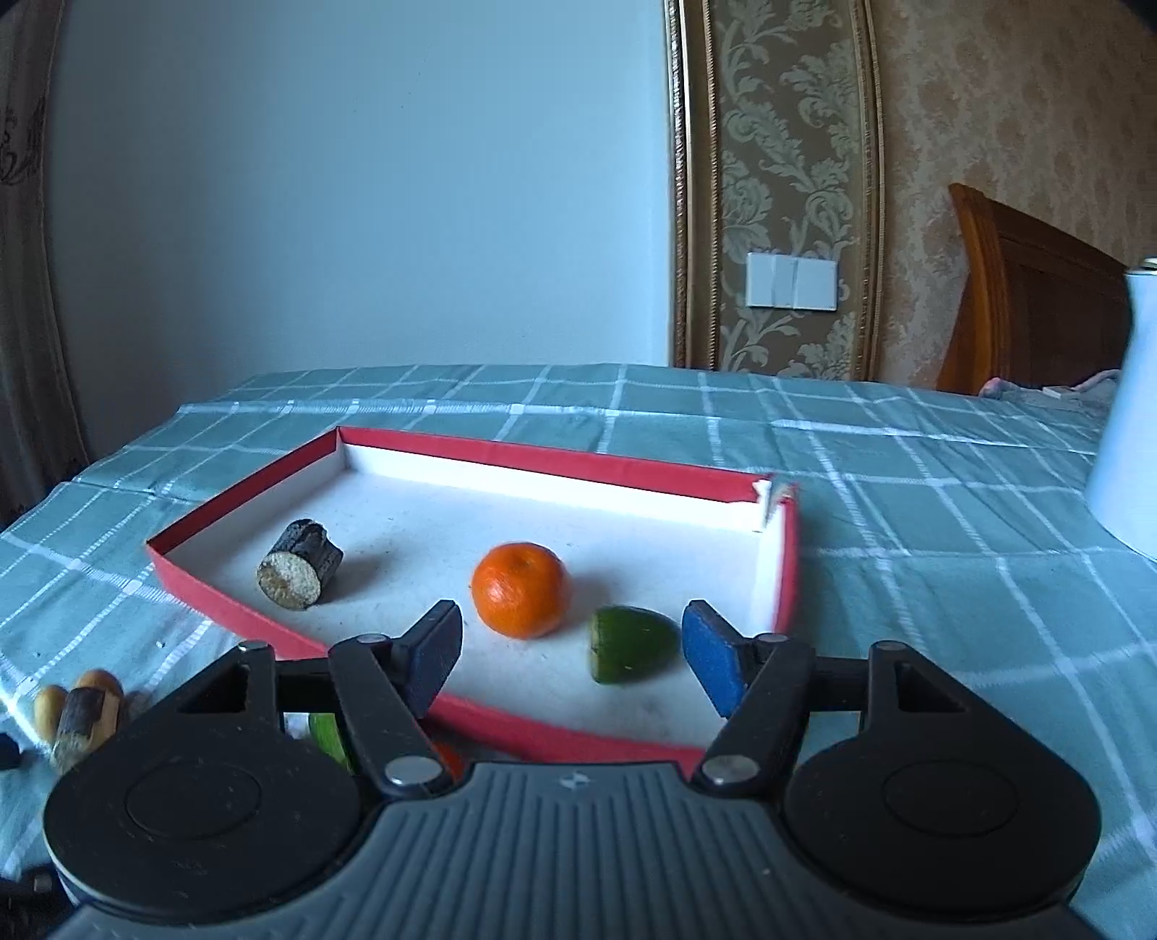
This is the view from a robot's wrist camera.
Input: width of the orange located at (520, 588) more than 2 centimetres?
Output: yes
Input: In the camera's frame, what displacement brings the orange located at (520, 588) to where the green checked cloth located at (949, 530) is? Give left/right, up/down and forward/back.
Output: 27.7 centimetres to the right; 1.2 centimetres up; 8.0 centimetres forward
